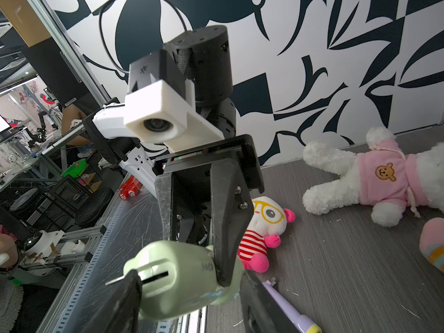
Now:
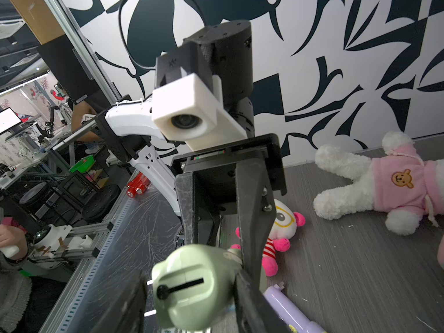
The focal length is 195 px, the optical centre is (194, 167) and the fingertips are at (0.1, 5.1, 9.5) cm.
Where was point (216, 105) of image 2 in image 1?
[187, 108]
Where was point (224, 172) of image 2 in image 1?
[202, 172]
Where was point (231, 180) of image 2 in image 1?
[208, 180]
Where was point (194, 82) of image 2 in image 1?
[161, 88]
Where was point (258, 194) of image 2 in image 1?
[231, 193]
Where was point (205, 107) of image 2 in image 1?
[174, 111]
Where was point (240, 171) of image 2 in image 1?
[214, 171]
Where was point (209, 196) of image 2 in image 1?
[190, 195]
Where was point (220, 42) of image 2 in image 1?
[197, 47]
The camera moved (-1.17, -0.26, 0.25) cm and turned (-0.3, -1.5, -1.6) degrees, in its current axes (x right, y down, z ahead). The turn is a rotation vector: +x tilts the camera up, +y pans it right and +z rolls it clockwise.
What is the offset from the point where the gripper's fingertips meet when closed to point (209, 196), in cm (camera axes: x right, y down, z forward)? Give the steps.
In image 1: (190, 195)
Lens distortion: small, but non-square pixels can throw off triangulation
Depth by eye ≈ 19.0 cm
Right of the camera ≈ 1.5 cm
Down from the camera ≈ 2.6 cm
From the fingertips = (right, down, depth) − fingertips = (1.5, 2.6, 19.0) − (0.1, 5.1, 9.5) = (1.4, -2.5, 9.5) cm
If I closed now, would that point be between the fingertips? no
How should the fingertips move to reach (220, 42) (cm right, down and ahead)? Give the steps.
In image 1: (197, 47)
Lens distortion: small, but non-square pixels can throw off triangulation
Depth by eye ≈ 17.2 cm
Right of the camera ≈ 2.4 cm
Down from the camera ≈ -10.3 cm
From the fingertips = (right, down, depth) − fingertips = (2.4, -10.3, 17.2) − (0.1, 5.1, 9.5) = (2.3, -15.4, 7.7) cm
If I closed now, would that point be between the fingertips? no
